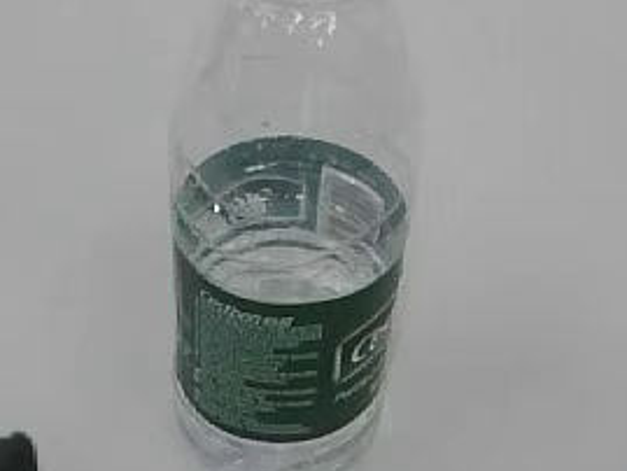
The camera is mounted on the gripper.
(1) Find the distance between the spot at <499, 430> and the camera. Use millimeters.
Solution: 341 mm.
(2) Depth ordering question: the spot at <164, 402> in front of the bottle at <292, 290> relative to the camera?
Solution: No.
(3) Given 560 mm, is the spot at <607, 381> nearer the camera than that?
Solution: Yes.
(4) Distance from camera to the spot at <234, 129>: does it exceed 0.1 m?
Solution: Yes.
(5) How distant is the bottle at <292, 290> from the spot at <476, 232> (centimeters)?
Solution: 15.3 cm.
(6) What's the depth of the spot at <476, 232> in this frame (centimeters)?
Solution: 40.4 cm.
